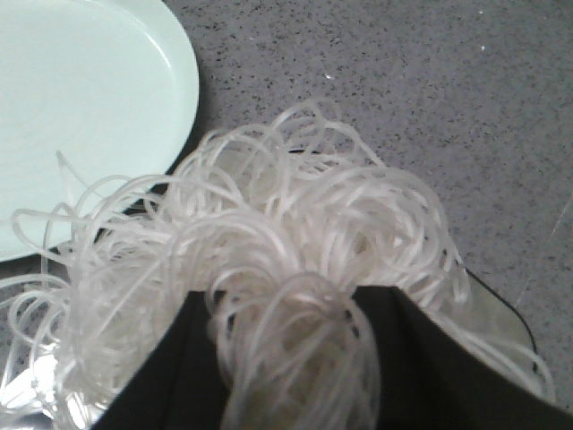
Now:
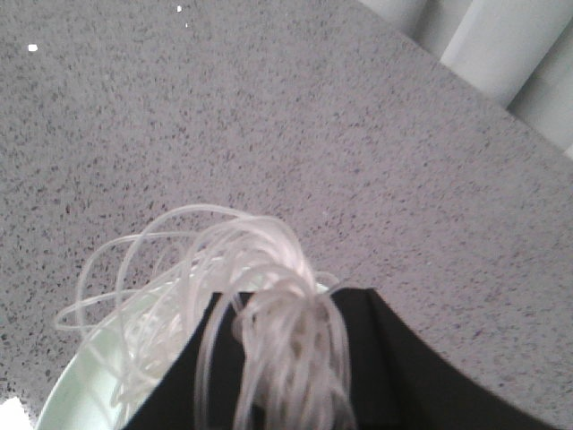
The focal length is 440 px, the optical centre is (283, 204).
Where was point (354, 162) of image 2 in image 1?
out of view
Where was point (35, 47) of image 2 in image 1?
out of view
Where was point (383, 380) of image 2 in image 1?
on the gripper
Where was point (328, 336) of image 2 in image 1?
moved
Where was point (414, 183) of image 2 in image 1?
out of view
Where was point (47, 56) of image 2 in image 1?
out of view
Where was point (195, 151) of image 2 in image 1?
out of view
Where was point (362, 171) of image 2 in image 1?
out of view
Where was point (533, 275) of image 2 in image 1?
out of view
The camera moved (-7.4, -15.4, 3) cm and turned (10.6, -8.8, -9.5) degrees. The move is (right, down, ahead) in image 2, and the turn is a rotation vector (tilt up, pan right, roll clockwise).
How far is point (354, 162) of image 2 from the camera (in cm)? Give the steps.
In image 1: out of view, so can't triangulate
Depth ≈ 33.2 cm
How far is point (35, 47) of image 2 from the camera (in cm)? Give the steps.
In image 1: out of view, so can't triangulate
Depth ≈ 35.2 cm
